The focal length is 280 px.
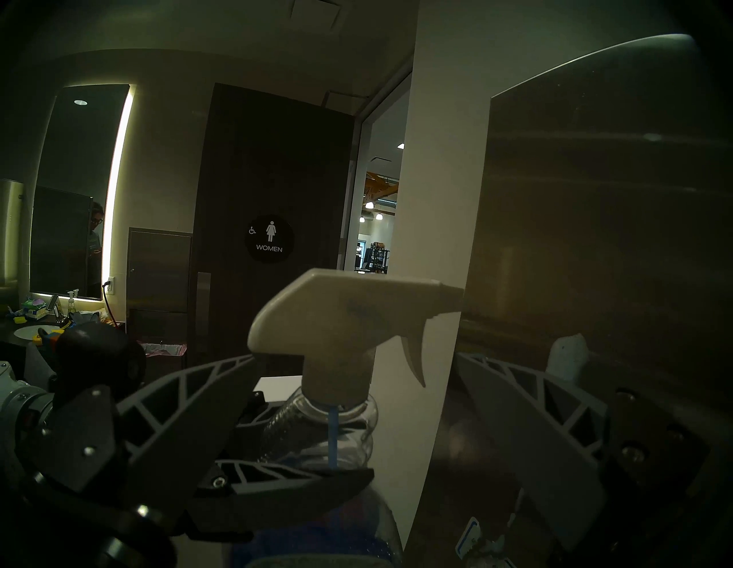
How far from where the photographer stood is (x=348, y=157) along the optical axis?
71.87 inches

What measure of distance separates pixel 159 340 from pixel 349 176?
1.694m

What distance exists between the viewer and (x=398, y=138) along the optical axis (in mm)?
2816

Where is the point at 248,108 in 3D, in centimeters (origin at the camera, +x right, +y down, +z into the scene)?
(-67.0, -103.0, 153.2)

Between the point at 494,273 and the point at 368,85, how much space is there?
5.892 feet

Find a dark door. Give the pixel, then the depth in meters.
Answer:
(269, 178), 1.647 meters

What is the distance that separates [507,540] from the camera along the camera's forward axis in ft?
0.601

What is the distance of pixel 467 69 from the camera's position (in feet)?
1.210

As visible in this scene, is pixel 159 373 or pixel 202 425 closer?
pixel 202 425

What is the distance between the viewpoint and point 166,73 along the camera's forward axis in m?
1.461

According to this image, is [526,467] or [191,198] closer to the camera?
[526,467]

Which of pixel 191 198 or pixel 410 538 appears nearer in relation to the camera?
pixel 410 538

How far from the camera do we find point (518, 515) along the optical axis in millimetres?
181

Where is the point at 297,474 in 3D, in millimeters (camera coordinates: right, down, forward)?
(-29, 89, 119)

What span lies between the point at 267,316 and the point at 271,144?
1788 millimetres

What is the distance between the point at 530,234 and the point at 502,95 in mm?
143

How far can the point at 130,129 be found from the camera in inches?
57.52

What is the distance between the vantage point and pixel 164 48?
4.636ft
